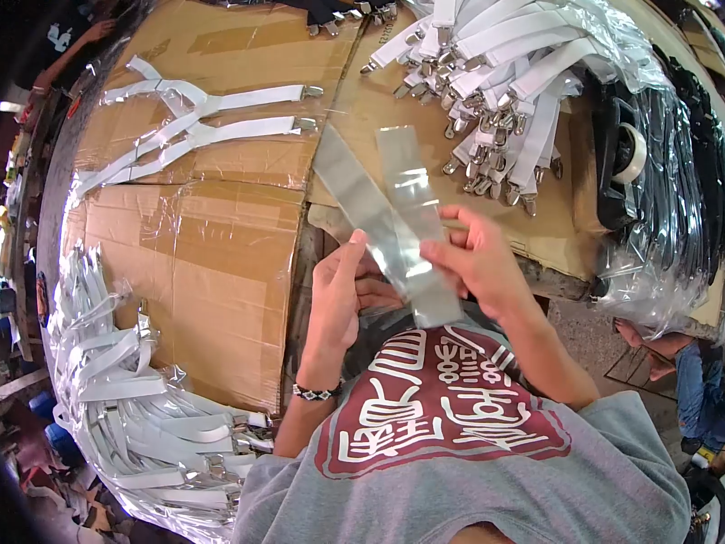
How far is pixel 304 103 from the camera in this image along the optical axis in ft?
1.07

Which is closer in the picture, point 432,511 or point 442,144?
point 432,511

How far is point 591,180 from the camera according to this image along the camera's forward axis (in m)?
0.28

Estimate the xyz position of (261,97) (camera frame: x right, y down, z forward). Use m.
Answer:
(-0.154, -0.252, 0.328)

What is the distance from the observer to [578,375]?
0.824ft

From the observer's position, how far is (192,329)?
367 millimetres

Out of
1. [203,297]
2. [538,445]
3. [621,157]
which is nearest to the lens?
[538,445]

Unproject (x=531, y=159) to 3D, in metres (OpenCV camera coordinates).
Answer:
(0.210, -0.145, 0.284)

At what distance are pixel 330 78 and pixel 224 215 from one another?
239mm

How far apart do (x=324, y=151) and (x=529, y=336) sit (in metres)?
0.33

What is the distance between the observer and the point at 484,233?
0.27 meters

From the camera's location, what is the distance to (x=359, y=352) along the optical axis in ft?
1.48

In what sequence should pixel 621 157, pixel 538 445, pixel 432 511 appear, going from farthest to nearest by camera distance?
pixel 621 157, pixel 538 445, pixel 432 511

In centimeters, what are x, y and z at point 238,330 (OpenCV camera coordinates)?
(-17.5, 8.0, 35.8)

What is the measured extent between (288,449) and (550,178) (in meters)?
0.52

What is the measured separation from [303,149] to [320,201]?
0.07 m

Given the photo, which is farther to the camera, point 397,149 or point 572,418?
point 397,149

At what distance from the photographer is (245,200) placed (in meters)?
0.34

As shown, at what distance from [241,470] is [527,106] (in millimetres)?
646

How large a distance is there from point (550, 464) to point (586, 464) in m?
0.04

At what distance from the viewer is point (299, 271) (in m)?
0.37

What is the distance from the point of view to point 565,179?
1.051 ft

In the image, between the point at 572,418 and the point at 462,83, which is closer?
the point at 572,418
